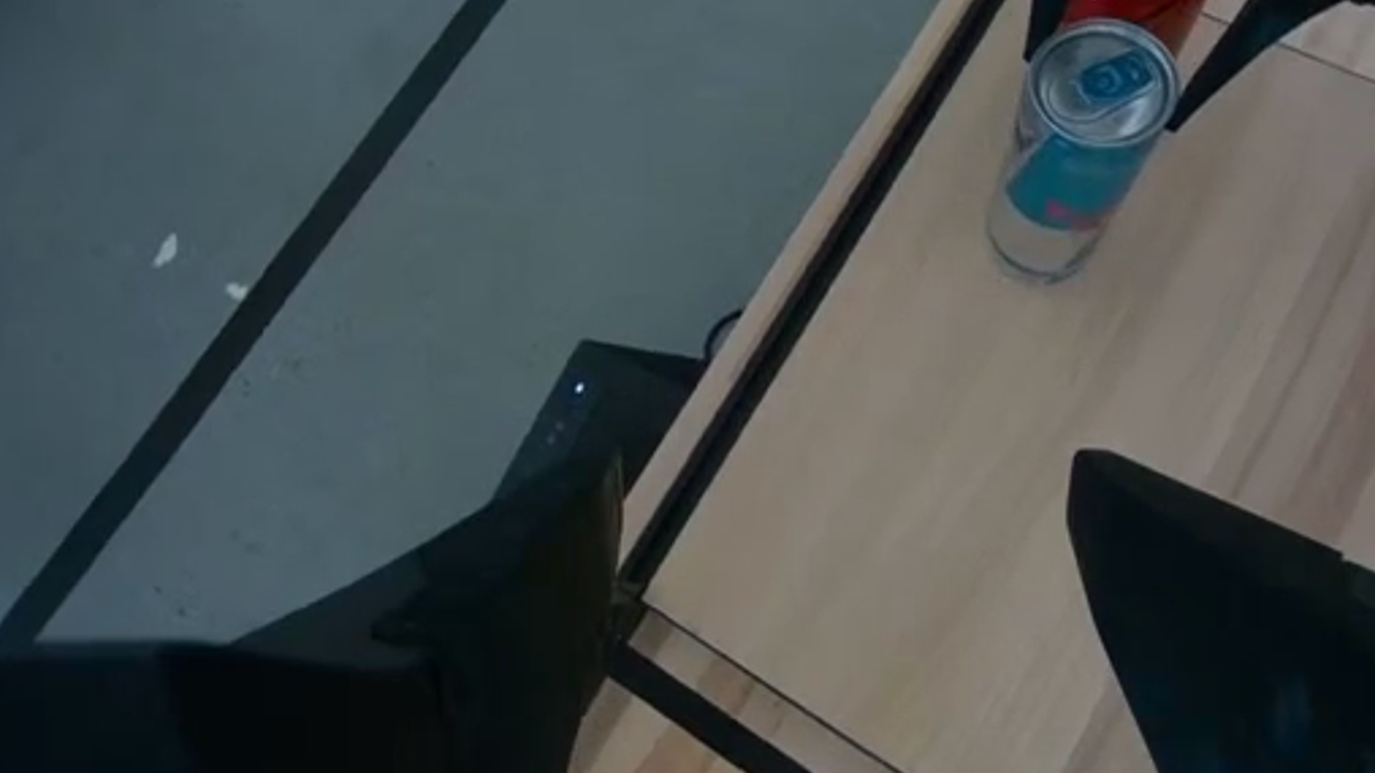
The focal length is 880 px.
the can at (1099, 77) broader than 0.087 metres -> No.
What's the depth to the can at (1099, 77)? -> 0.308 metres.
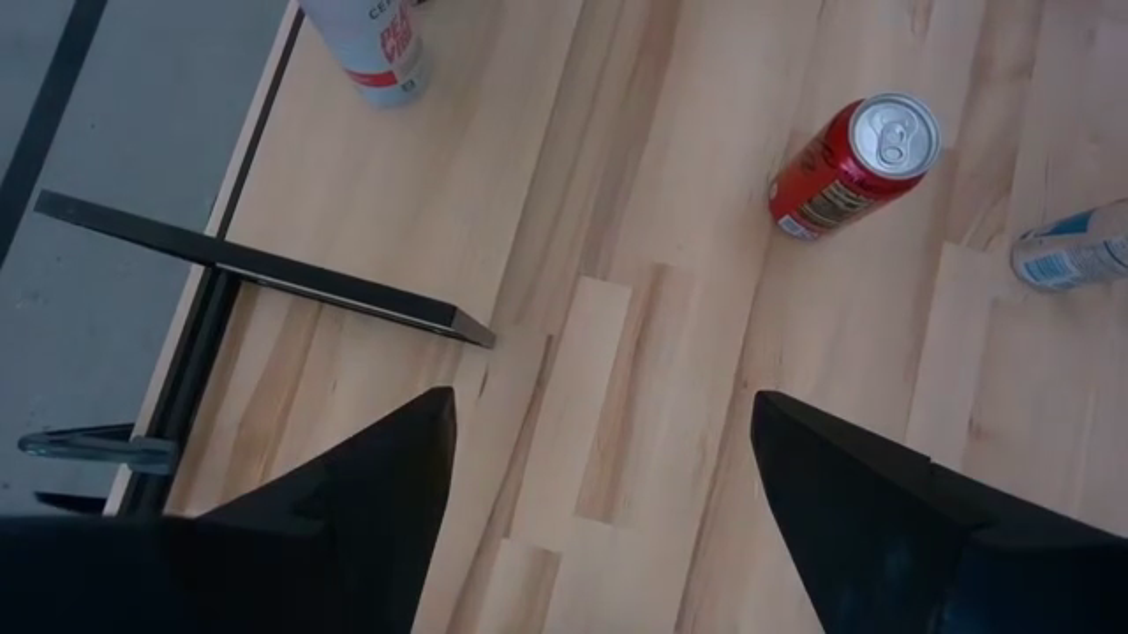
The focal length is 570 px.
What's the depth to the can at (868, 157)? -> 0.333 metres.
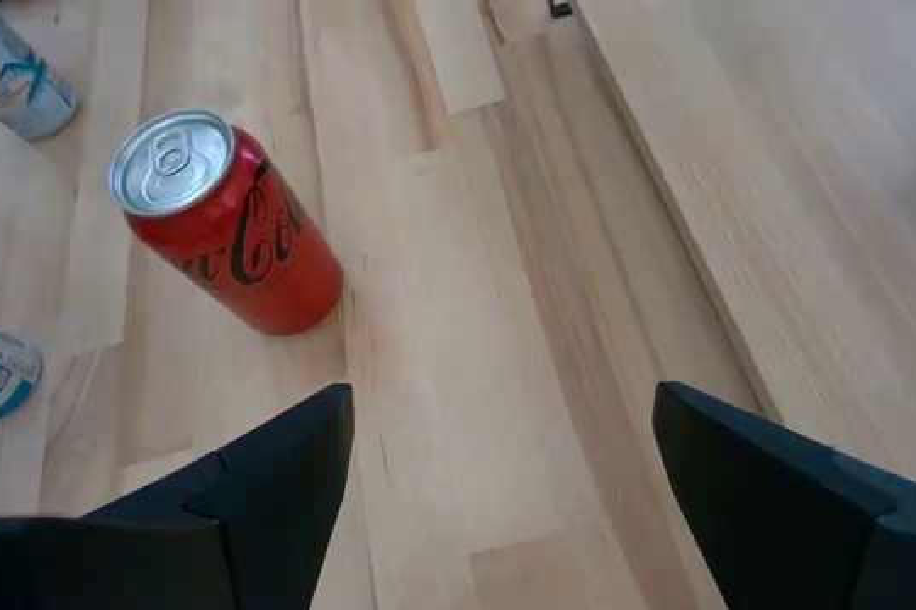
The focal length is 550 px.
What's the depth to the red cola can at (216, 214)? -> 0.220 metres.
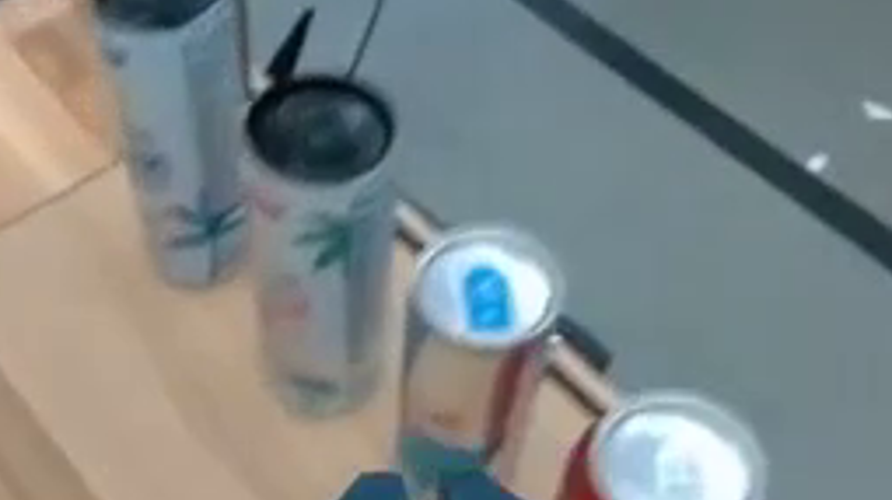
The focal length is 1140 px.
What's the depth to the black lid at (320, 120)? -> 0.412 metres.
